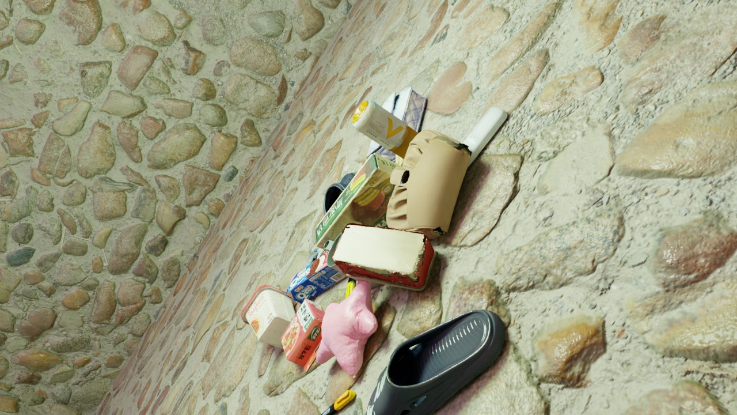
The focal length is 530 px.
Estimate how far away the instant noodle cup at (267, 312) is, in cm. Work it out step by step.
Edge pixels: (279, 289), (259, 341)
Actual size ≈ 13.7 cm
Size in pixels = sqrt((279 - 259)^2 + (341 - 289)^2) = 56 px
Depth = focal length * actual size / size in pixels = 530 * 13.7 / 56 = 129.7 cm
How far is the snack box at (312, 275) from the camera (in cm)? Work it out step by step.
Edge pixels: (286, 293), (327, 262)
Actual size ≈ 12.2 cm
Size in pixels = sqrt((327 - 286)^2 + (293 - 262)^2) = 51 px
Depth = focal length * actual size / size in pixels = 530 * 12.2 / 51 = 126.8 cm
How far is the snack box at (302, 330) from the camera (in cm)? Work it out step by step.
Edge pixels: (319, 306), (288, 360)
Actual size ≈ 13.8 cm
Size in pixels = sqrt((319 - 288)^2 + (360 - 306)^2) = 62 px
Depth = focal length * actual size / size in pixels = 530 * 13.8 / 62 = 118.0 cm
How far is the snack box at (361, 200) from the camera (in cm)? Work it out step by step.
Edge pixels: (388, 159), (320, 248)
Actual size ≈ 23.5 cm
Size in pixels = sqrt((388 - 320)^2 + (248 - 159)^2) = 112 px
Depth = focal length * actual size / size in pixels = 530 * 23.5 / 112 = 111.2 cm
